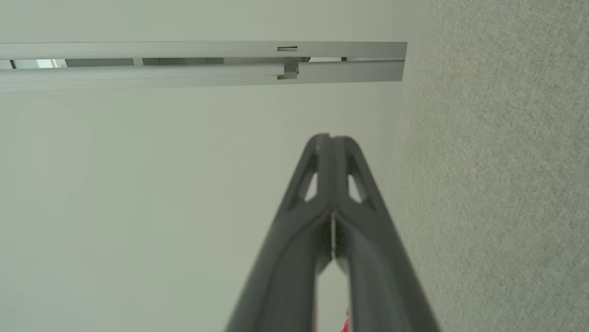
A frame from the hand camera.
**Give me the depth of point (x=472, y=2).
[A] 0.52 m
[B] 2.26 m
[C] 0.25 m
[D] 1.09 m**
C

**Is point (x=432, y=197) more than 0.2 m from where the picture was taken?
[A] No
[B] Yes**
B

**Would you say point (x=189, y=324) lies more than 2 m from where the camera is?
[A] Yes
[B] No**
B

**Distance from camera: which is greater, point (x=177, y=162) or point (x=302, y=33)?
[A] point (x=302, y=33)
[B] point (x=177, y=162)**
B

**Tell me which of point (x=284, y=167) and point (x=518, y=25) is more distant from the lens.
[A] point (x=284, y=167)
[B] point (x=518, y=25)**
A

